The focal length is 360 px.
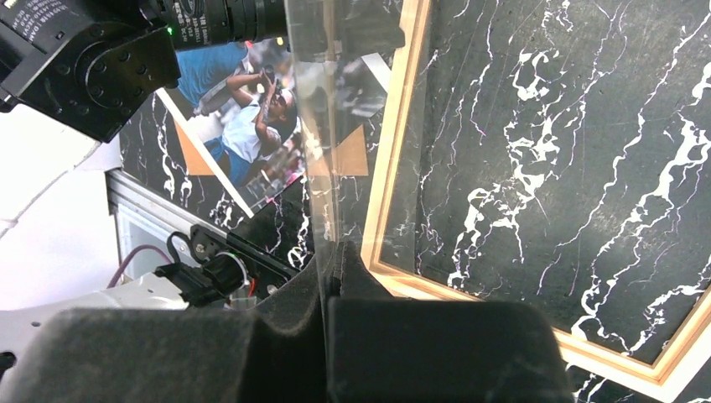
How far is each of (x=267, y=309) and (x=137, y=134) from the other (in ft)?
2.051

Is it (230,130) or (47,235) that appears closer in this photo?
(230,130)

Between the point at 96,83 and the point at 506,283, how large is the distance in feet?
1.286

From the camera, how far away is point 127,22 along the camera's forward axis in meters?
0.198

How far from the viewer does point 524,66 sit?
0.316 metres

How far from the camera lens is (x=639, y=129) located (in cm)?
29.5

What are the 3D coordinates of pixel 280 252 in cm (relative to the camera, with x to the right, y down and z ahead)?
(-11.1, 6.9, 53.1)

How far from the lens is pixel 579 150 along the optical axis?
1.049 ft

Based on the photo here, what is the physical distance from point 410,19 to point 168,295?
1.304ft

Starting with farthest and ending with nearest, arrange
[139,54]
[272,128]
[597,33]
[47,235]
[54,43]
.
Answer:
[47,235] > [272,128] > [597,33] > [139,54] > [54,43]

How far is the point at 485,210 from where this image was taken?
14.76 inches

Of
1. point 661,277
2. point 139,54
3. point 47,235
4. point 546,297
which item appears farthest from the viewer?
point 47,235

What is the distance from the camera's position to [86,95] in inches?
7.57

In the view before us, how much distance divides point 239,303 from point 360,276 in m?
0.551

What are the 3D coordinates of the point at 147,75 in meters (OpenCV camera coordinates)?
(-0.122, -0.076, 0.210)

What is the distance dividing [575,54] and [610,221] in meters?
0.151

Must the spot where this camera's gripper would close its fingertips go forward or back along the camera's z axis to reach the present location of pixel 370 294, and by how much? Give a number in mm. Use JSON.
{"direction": "back", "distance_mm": 62}

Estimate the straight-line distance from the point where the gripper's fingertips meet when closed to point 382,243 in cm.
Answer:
29.9

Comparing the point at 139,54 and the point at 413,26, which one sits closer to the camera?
the point at 139,54

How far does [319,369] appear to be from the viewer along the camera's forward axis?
60 millimetres

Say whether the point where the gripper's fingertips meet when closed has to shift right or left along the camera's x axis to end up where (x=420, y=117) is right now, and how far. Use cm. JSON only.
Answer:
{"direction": "right", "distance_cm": 7.4}

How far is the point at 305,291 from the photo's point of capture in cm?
8.9

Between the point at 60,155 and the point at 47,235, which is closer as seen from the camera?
the point at 60,155

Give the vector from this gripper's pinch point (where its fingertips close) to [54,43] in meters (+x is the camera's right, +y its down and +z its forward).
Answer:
(-0.139, -0.096, 0.026)

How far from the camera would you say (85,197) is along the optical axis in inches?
25.19

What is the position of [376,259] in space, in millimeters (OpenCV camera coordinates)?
(26, 67, 456)

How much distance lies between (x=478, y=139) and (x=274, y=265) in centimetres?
34.3
